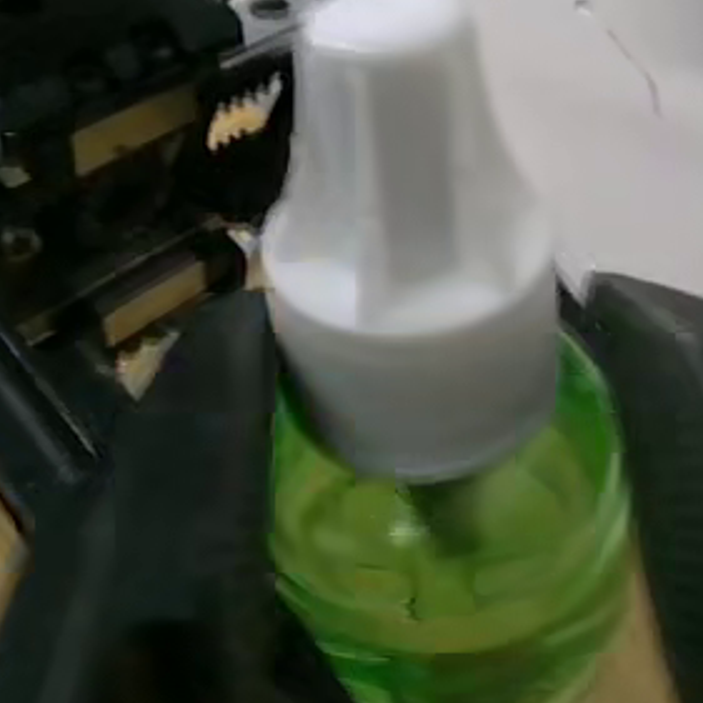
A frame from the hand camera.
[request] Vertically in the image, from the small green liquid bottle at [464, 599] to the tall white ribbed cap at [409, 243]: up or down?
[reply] up
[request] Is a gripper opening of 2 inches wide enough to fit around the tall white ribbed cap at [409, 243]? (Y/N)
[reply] Y
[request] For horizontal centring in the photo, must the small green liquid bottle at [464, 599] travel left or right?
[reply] left
